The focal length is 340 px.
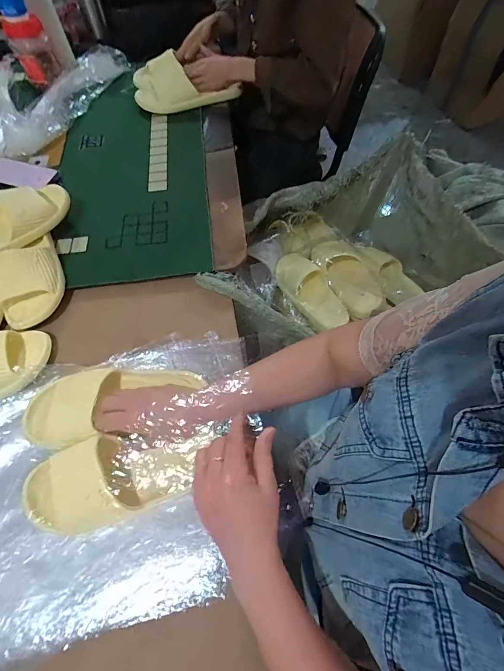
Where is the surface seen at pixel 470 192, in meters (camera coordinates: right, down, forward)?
(0.494, -0.322, 0.767)

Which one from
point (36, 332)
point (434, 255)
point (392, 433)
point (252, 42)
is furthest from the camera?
point (252, 42)

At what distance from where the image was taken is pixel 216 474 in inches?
13.03

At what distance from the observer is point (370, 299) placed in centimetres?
76.2

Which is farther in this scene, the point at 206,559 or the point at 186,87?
the point at 186,87

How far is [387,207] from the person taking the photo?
0.871 meters

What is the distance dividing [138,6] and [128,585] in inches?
54.54

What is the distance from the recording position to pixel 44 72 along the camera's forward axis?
88.7 cm

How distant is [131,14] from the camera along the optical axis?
1.002 m

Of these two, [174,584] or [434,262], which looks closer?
[174,584]

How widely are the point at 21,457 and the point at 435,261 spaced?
2.792 ft

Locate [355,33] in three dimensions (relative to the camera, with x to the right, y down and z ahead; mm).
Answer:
(244, -716, 805)

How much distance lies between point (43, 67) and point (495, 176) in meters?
1.158

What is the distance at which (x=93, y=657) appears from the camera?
1.475 ft

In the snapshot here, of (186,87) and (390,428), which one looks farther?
(186,87)

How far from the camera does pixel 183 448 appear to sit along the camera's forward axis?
40.4 centimetres

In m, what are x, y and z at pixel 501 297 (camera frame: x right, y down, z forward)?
(0.174, -0.026, 0.237)

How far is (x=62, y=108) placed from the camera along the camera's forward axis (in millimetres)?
829

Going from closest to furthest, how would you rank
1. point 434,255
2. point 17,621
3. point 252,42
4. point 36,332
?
point 17,621 < point 36,332 < point 434,255 < point 252,42

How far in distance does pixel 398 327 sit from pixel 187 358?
12.31 inches

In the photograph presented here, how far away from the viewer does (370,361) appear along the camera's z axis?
39.2 cm

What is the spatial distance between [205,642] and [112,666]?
0.426 ft

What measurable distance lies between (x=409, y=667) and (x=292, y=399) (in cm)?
27.1
